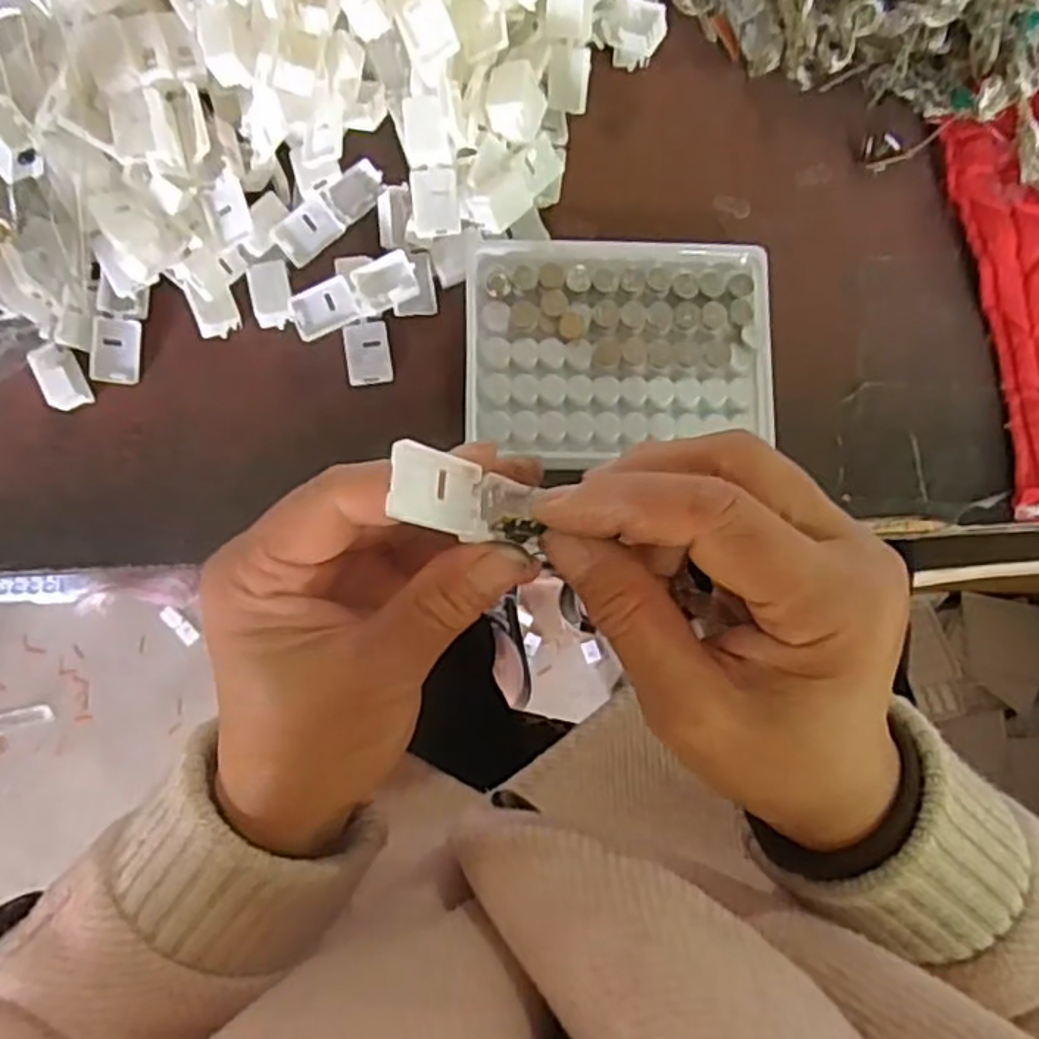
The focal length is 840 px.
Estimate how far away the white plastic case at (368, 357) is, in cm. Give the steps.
Edges: (363, 320), (372, 386)
Real span ≈ 2.9 cm
Span in pixels = √((372 − 363)² + (386 − 320)²) = 67 px
Depth = focal length × real span ÷ span in pixels = 840 × 2.9 ÷ 67 = 36.4 cm
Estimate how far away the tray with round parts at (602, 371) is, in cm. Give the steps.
Edges: (465, 357), (771, 357)
Real span ≈ 13.4 cm
Span in pixels = 771 − 465 = 306 px
Depth = focal length × real span ÷ span in pixels = 840 × 13.4 ÷ 306 = 36.8 cm
